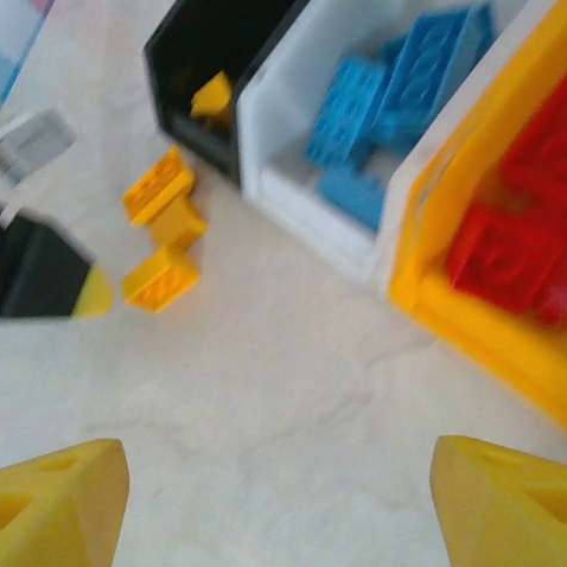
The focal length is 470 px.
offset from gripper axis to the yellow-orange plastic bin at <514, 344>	0.094 meters to the right, 0.029 meters down
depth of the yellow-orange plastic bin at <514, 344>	0.183 meters
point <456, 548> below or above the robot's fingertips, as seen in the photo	below
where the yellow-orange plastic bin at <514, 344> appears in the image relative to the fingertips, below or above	above
